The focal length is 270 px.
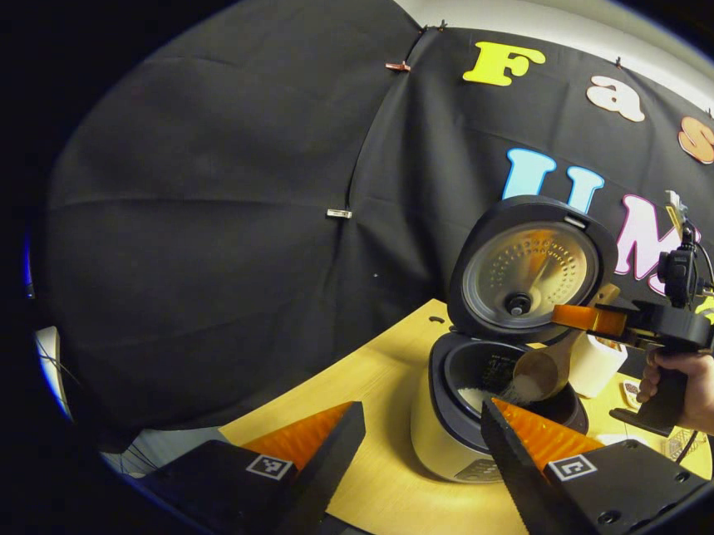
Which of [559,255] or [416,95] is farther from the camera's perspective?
[416,95]

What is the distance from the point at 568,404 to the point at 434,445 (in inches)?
7.81

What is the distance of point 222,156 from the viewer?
0.521m

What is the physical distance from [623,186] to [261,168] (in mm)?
1067

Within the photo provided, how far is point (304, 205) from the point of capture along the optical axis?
79.8 centimetres

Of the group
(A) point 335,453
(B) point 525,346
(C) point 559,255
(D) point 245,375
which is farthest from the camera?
(D) point 245,375

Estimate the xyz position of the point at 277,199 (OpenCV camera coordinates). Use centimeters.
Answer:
(-23.4, -21.5, 71.3)

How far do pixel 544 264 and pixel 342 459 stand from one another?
349mm

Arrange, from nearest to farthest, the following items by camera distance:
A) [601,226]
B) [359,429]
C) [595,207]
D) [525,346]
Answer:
[359,429] < [601,226] < [525,346] < [595,207]

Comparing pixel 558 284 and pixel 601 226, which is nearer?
pixel 601 226

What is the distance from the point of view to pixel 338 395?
1.336ft

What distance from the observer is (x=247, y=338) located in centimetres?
76.8

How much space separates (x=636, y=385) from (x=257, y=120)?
1.363 meters

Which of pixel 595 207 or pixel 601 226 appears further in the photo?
pixel 595 207

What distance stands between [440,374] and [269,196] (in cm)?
64.6

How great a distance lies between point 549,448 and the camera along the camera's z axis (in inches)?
2.33

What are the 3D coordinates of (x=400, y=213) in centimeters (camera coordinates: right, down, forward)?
(14.4, -21.7, 90.4)

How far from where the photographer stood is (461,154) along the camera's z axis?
77.4 centimetres

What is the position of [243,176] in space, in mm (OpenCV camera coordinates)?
(-303, -258, 598)

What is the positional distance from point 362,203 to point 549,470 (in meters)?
0.956

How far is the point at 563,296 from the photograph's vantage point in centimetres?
30.5

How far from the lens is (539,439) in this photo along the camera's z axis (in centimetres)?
6.8

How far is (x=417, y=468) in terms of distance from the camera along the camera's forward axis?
0.264m
